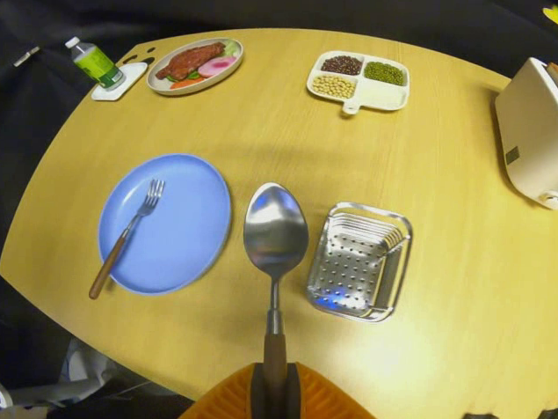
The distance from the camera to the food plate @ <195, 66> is 48.3 centimetres.
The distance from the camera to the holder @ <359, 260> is 30.0 centimetres.
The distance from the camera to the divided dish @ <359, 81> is 40.6 centimetres.
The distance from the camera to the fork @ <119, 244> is 34.4 centimetres.
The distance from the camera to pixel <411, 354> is 25.3 centimetres.
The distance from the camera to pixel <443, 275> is 28.3 centimetres.
